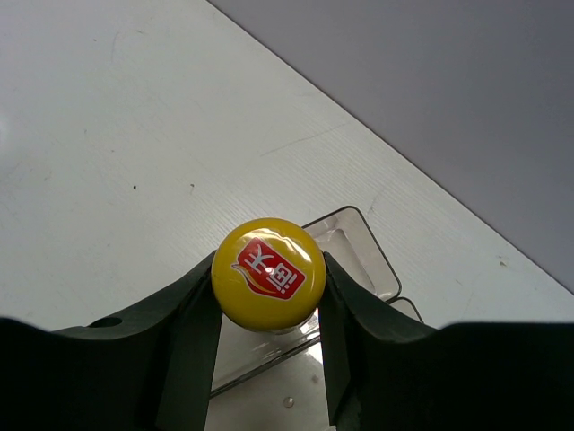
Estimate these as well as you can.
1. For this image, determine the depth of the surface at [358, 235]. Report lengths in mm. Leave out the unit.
329
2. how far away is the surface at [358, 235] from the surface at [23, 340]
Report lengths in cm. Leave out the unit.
30.6
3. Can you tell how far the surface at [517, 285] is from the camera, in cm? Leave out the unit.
32.7
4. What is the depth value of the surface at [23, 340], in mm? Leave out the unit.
39
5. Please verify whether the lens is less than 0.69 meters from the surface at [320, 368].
yes
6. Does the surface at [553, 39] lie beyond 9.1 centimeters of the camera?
yes
